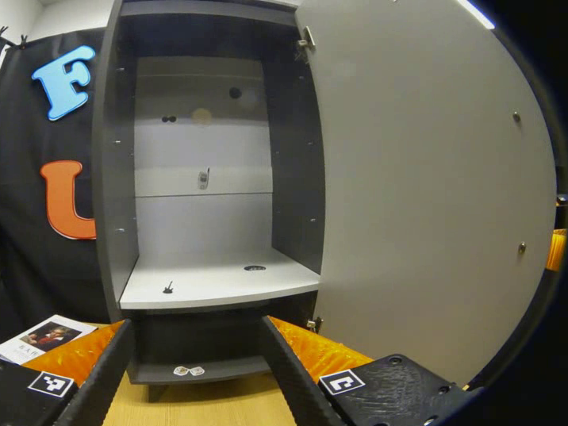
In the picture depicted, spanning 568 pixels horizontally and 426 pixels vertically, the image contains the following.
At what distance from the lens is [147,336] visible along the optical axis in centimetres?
43.7

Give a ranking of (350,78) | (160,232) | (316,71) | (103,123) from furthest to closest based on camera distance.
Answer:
1. (160,232)
2. (316,71)
3. (350,78)
4. (103,123)

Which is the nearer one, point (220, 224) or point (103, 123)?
point (103, 123)

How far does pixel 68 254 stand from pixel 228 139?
627mm

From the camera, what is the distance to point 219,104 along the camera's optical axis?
0.566 meters

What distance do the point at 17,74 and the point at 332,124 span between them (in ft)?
3.585

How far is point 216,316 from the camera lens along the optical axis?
577 millimetres

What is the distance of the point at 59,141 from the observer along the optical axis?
53.2 cm

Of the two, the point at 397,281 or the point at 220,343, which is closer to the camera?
the point at 397,281

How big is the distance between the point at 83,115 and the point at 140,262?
1.932ft

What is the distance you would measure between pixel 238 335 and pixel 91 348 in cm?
48.4

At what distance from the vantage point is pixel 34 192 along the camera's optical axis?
1.622ft

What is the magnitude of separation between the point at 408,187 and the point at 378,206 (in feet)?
0.184

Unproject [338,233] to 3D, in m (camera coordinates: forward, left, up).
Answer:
(0.390, -0.086, -0.035)

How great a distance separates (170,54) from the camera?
48.0 centimetres

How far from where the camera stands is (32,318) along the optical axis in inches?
19.52

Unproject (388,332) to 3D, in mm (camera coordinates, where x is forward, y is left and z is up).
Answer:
(277, -149, -167)

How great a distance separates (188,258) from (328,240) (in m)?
0.317

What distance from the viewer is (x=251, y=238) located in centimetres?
65.4

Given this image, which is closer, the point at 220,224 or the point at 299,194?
the point at 299,194

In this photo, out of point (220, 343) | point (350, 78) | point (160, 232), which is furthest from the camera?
point (160, 232)

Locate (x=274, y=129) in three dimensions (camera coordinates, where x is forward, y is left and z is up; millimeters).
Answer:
(594, 14, 229)

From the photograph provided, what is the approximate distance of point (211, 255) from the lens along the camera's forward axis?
1.886ft
